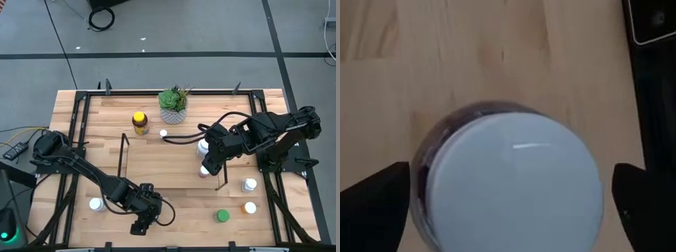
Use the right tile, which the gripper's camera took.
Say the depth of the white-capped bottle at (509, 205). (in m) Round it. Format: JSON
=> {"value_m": 0.09}
